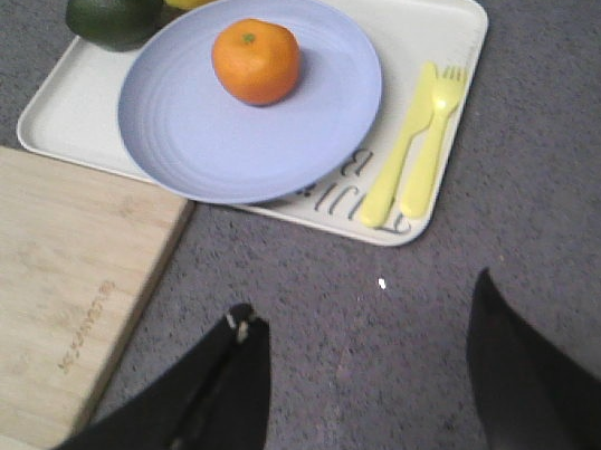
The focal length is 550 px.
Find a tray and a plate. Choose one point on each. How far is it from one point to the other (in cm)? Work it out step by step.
Tray: at (413, 26), depth ~ 52.8 cm
Plate: at (215, 149), depth ~ 48.0 cm
Difference in the image plane ~ 21.6 cm
Depth difference = 52.8 - 48.0 = 4.8 cm
Distance = sqrt(difference in the image plane**2 + depth difference**2) = sqrt(21.6**2 + 4.8**2) = 22.1 cm
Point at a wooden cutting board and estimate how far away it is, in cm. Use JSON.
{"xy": [87, 236], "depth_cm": 43.9}
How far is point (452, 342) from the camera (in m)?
0.391
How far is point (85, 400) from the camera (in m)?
0.381
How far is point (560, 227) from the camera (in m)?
0.427
